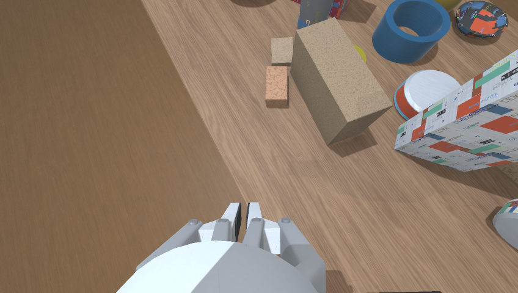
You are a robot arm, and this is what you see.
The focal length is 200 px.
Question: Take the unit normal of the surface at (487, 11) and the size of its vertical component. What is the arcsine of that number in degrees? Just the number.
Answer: 39

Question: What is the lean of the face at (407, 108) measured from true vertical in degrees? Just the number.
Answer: 0

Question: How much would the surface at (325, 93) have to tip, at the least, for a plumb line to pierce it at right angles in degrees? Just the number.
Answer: 90

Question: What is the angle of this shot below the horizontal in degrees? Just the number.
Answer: 72

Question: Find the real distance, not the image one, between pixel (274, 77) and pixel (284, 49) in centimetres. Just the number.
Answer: 7

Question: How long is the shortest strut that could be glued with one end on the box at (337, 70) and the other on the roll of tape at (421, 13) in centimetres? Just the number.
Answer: 10

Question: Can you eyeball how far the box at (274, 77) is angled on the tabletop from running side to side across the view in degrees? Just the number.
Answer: 88

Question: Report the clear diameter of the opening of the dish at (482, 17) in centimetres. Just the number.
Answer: 7

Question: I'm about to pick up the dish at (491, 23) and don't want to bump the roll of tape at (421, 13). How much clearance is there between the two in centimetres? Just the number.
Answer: 5

